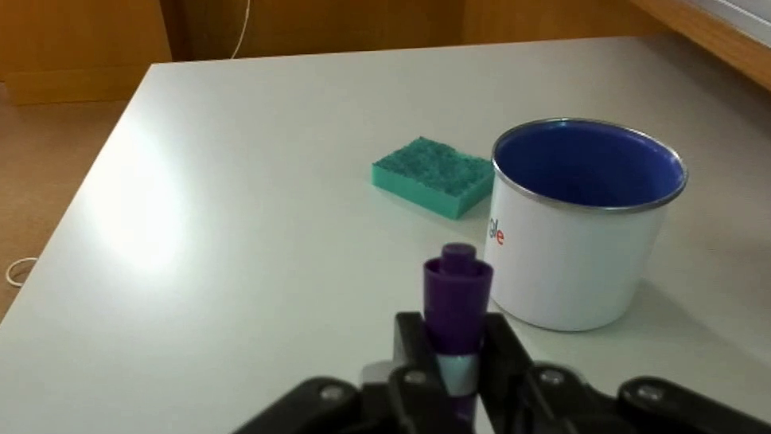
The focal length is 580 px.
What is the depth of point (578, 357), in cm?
33.1
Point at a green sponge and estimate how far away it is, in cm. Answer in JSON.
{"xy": [432, 174], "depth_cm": 45.7}
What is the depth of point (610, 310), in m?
0.338
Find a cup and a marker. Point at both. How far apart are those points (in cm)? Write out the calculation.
Cup: at (569, 255), depth: about 30.9 cm
Marker: at (457, 299), depth: about 15.4 cm
Gap across the image: about 9.2 cm
Depth gap = 30.9 - 15.4 = 15.5 cm
Distance = sqrt(gap across the image^2 + depth gap^2) = sqrt(9.2^2 + 15.5^2) = 18.0 cm
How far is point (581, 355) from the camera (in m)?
0.332
